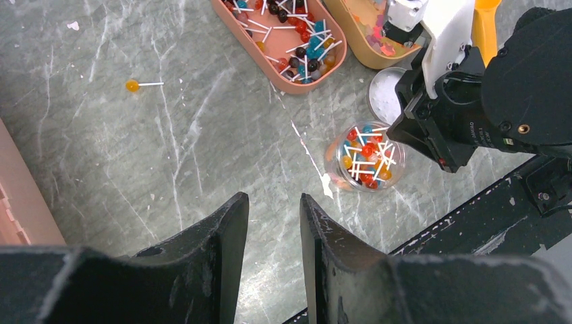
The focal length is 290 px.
For this image, is the spot at 270,305 less than 0.8 m away from the camera? Yes or no?
Yes.

What distance is the spot at 46,164 from the camera at, in meters? Roughly is fine.
0.32 m.

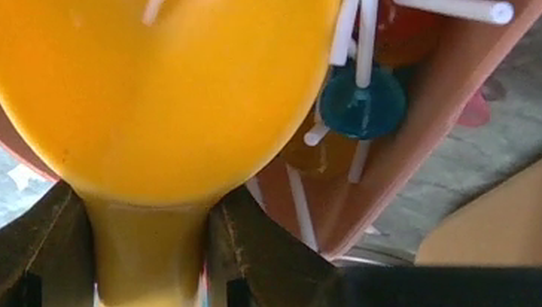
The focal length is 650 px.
For this image, is the spot at 46,218 less than 0.2 m away from the camera? Yes or no?
Yes.

What distance is the spot at 504,72 from the camera at, in meters? Roughly is fine.
0.14 m.

